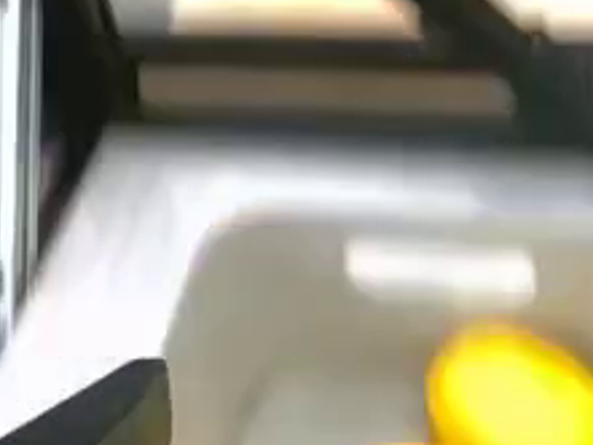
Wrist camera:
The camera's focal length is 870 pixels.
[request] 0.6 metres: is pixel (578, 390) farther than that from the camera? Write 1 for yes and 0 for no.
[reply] 0
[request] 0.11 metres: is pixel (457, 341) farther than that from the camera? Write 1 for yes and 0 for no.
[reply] 1
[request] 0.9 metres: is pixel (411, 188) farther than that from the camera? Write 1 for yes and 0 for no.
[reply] 0
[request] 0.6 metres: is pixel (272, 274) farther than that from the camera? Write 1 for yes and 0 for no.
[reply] 0
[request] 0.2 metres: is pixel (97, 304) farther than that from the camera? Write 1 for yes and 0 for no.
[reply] 1
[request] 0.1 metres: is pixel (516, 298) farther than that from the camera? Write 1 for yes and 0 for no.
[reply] 1
